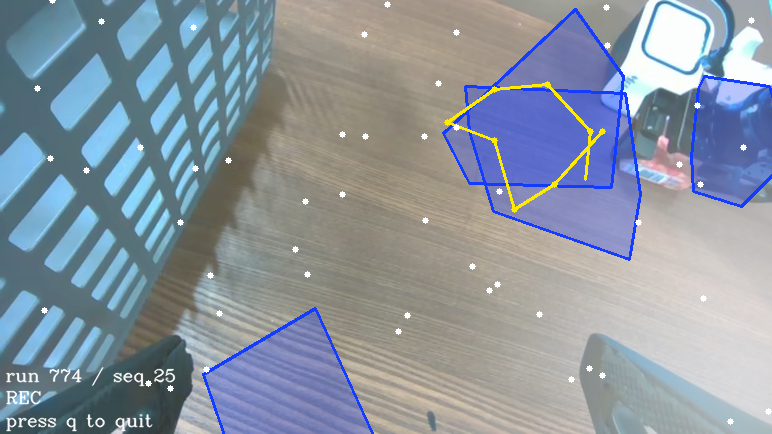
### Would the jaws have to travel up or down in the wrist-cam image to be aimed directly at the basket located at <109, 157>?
up

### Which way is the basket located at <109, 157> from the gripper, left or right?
left

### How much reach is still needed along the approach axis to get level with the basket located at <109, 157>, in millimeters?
77

